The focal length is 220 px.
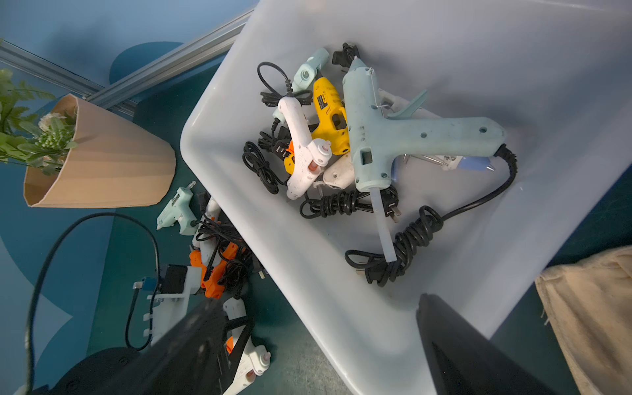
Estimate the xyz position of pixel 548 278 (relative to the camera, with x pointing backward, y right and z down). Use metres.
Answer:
(-0.215, 0.226, 0.084)

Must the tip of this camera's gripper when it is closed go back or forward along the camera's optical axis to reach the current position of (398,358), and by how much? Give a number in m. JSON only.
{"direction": "forward", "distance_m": 0.082}

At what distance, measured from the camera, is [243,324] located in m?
0.317

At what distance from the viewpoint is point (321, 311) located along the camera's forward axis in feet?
0.618

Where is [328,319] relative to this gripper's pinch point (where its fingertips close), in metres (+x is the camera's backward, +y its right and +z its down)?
(-0.090, 0.009, 0.053)

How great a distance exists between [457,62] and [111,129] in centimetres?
55.7

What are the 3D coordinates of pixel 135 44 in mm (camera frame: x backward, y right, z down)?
(-501, -410, -301)

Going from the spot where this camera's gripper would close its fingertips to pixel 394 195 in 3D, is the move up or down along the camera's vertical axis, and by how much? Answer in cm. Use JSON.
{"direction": "up", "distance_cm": 4.1}

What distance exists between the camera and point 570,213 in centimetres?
13.5

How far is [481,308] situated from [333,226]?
7.75 inches

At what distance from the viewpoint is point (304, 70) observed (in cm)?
32.3

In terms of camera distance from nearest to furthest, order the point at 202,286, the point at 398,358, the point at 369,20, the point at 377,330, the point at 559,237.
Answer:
the point at 559,237 → the point at 398,358 → the point at 377,330 → the point at 369,20 → the point at 202,286

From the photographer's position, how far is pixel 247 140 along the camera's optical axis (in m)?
0.385

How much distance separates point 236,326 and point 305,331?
9.6 centimetres

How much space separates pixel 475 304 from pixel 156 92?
0.787 m

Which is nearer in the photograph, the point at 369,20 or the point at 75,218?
the point at 369,20

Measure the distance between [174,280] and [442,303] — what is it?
30.5 cm

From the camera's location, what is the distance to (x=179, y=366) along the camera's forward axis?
3.10 inches

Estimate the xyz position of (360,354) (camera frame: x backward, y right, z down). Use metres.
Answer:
(-0.172, 0.035, 0.121)

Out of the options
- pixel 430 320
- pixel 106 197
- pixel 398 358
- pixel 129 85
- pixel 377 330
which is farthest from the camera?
pixel 129 85

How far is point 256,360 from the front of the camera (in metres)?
0.320

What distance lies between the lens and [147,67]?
0.517 metres

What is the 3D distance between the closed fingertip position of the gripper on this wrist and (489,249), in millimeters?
143

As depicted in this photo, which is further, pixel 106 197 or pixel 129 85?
pixel 129 85

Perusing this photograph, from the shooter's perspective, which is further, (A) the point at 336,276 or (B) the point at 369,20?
(B) the point at 369,20

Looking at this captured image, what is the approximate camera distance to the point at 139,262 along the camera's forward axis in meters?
0.515

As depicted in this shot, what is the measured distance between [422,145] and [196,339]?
235mm
